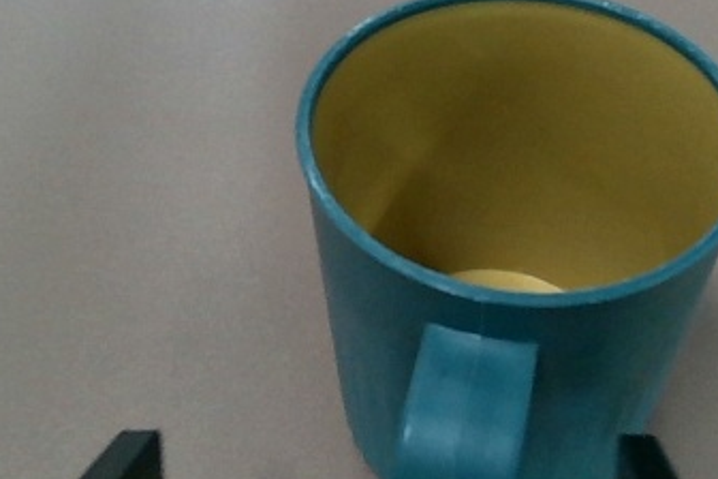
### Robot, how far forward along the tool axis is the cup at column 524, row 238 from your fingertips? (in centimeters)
~6 centimeters.

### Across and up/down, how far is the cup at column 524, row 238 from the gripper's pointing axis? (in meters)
0.03 meters to the right; 0.03 meters up.

